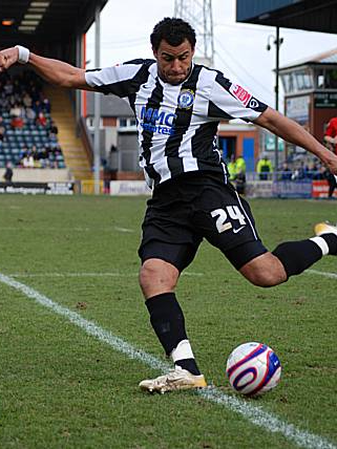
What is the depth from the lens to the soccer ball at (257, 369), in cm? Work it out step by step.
Opposite edges: (225, 368), (281, 368)
Real span parallel to the image plane ~ 28.0 cm
Apparent span = 281 - 225 = 56 px
Focal length ~ 1960 px
Distance from the camera = focal length * real span / apparent span = 1960 * 28.0 / 56 = 980.0 cm
